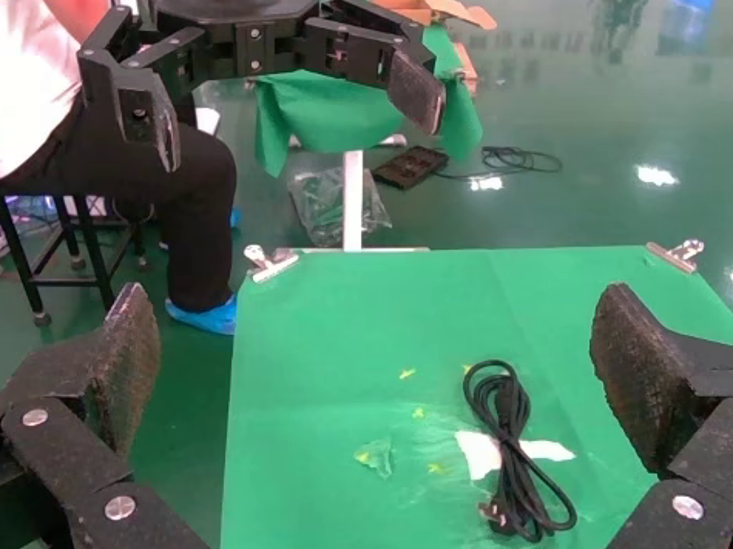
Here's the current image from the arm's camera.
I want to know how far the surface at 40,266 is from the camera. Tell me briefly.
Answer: Depth: 179 cm.
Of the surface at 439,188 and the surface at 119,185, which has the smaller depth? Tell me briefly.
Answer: the surface at 119,185
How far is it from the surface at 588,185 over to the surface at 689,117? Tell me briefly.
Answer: Estimated: 80 cm.
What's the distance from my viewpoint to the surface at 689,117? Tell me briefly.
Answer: Looks like 278 cm.
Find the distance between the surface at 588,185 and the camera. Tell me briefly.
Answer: Approximately 231 cm.
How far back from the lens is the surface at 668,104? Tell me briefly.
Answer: That's 289 cm.
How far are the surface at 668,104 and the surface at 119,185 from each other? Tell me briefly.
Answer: That's roughly 249 cm.
